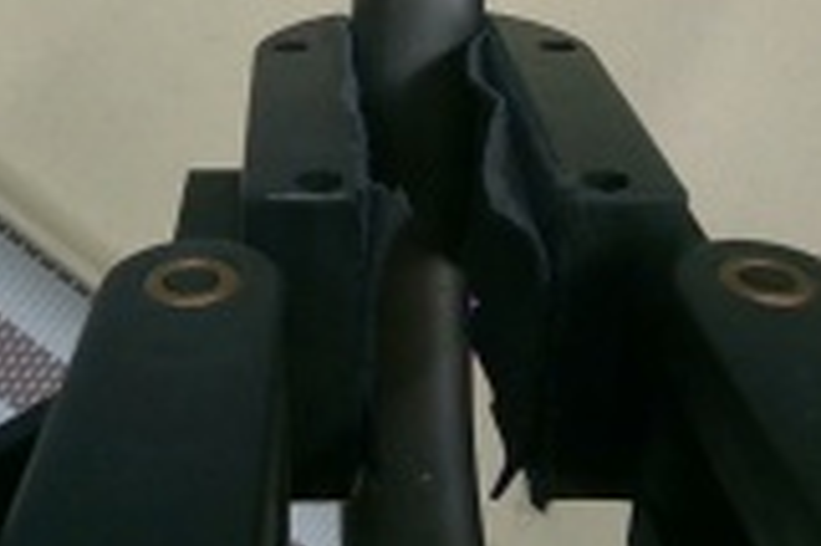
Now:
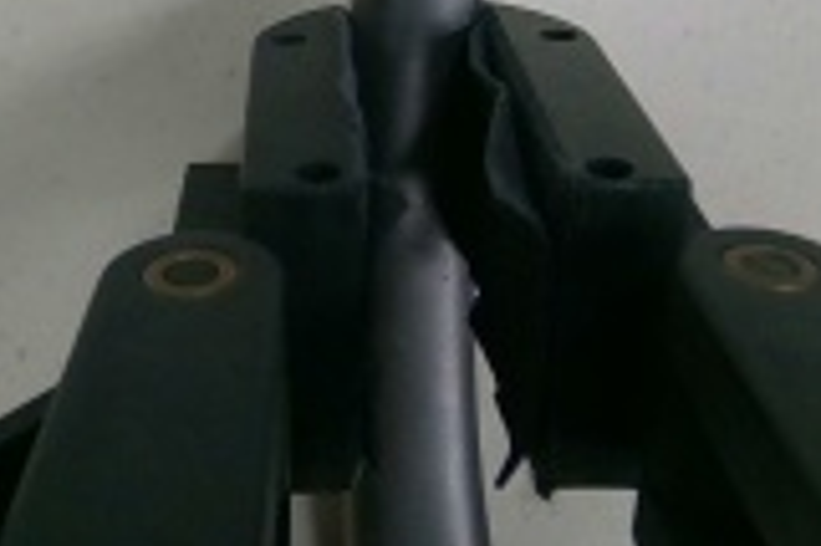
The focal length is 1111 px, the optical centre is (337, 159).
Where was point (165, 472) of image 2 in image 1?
on the gripper
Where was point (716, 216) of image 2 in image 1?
[713, 229]
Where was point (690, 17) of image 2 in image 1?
[672, 124]
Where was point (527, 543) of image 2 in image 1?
hidden
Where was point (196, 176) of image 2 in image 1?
on the gripper
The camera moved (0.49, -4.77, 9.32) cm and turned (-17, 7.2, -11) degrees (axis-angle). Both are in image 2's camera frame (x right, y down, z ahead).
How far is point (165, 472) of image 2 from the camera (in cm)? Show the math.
In image 1: it moves with the camera, so can't triangulate
Depth by eye: about 6.1 cm
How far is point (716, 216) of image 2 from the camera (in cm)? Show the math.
In image 1: (713, 229)
Lens distortion: small
Corrected for the turn = (713, 229) rotated by (17, -7.2, 11) degrees = (580, -43)
Disparity in y = -43 - 216 = -259 px
Pixels from centre = -43 - 159 = -202 px
Depth = (focal length * move down - pixels from centre * move ahead) / disparity = (1111 * (-4.77) - (-202) * 9.32) / (-259) = (-5299.47 - (-1882.64)) / (-259) = -3416.83 / (-259) = 13.2 cm
